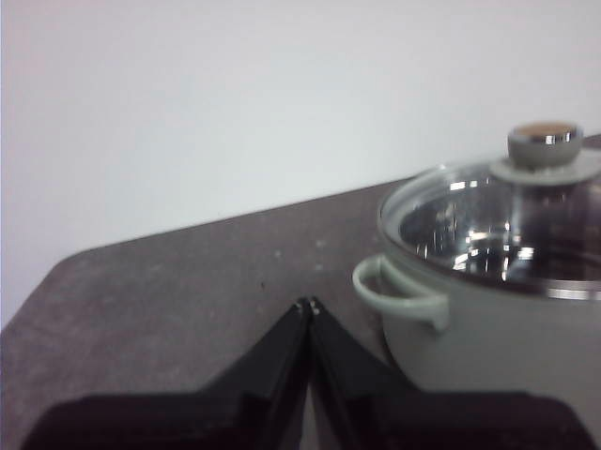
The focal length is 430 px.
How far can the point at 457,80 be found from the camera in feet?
2.602

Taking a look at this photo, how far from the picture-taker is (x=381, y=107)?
78.8 cm

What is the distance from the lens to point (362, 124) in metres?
0.796

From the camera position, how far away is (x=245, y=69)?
72.2 cm

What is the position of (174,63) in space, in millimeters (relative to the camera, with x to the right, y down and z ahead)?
(-217, -265, 698)

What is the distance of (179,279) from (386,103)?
0.481 meters

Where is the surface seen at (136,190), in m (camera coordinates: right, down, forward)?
(-0.306, -0.062, 0.766)

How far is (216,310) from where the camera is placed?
517 mm

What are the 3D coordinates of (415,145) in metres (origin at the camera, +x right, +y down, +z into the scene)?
(0.211, -0.156, 0.832)

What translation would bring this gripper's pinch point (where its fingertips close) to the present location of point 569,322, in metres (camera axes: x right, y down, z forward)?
(0.135, 0.024, 0.088)

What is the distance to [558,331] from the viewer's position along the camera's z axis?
0.225 metres

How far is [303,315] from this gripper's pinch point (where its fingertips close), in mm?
18

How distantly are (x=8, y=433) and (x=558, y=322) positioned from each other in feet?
1.499

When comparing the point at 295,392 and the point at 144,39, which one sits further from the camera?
the point at 144,39

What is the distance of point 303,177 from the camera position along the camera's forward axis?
0.815m

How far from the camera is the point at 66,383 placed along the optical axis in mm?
440

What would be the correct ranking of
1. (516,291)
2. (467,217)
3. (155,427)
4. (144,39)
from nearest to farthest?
(155,427)
(516,291)
(467,217)
(144,39)

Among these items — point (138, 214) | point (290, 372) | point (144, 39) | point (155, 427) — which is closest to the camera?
point (155, 427)

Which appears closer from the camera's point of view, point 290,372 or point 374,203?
point 290,372

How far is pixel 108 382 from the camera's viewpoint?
0.430m

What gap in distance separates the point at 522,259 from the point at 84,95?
67.7 centimetres

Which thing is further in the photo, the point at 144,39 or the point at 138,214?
the point at 138,214

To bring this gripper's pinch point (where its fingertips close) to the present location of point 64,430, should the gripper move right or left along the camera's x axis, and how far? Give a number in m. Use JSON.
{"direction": "left", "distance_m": 0.030}

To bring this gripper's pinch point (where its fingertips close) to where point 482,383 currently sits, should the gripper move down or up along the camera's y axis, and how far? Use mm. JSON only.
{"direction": "down", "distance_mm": 71}

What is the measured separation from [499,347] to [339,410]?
0.659 feet

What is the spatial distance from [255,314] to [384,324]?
0.184 metres

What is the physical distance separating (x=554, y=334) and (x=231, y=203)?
65.1cm
